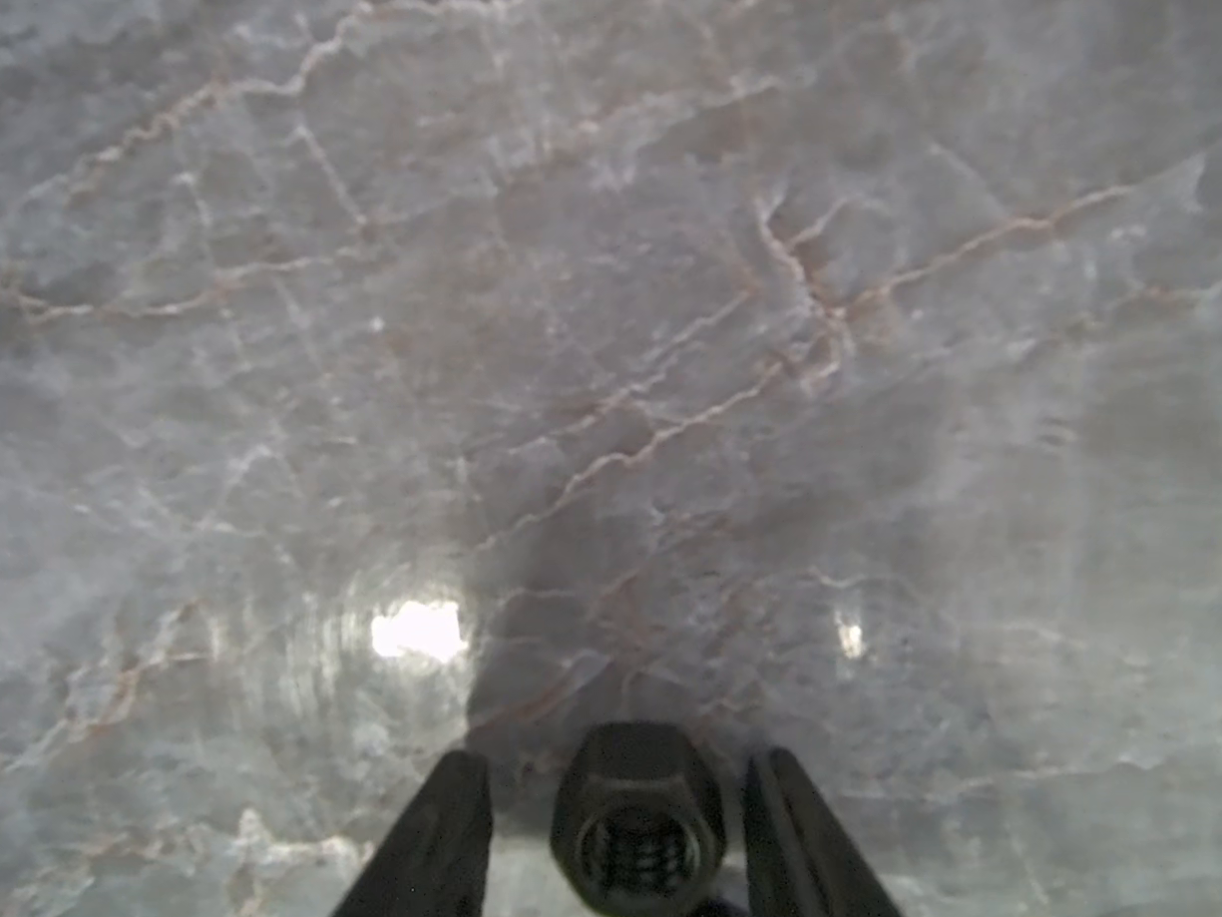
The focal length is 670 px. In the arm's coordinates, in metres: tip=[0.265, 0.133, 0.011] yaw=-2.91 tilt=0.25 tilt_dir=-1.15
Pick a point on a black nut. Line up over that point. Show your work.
Black nut: pixel (640, 800)
Spot straight below the gripper: (610, 798)
Offset right in the picture ~ 0.003 m
Offset up in the picture ~ 0.010 m
Picture right, in the arm's axes = (cos(yaw), sin(yaw)) = (cos(-2.91), sin(-2.91)) = (-0.973, -0.230)
Picture up, in the arm's axes = (-sin(yaw), cos(yaw)) = (0.230, -0.973)
Move = offset right * picture right + offset up * picture up = 0.003 * (-0.973, -0.230) + 0.010 * (0.230, -0.973) = (-0.001, -0.010) m
Goal = tip + move = (0.265, 0.133) + (-0.001, -0.010) = (0.264, 0.123) m
Distance to move = sqrt((-0.001)**2 + (-0.010)**2) = 0.010 m
Lined up already (within 0.02 m)? 0.010 < 0.02, so yes
